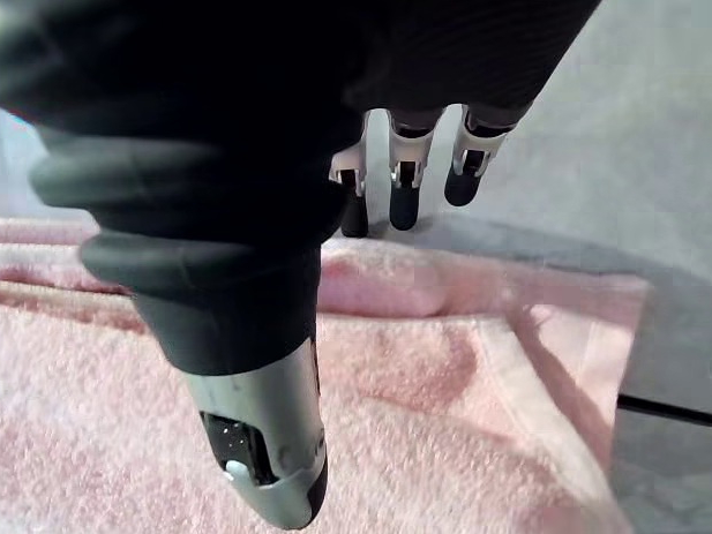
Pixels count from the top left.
the spot at 472,88 z-depth - 6.9 cm
nearer the camera, the spot at 292,412 or the spot at 654,104 - the spot at 292,412
Euclidean the spot at 584,85–the spot at 661,120 - 3.7 cm
range to the spot at 587,82 - 14.4 cm
direct distance the spot at 529,130–the spot at 472,88 - 10.1 cm
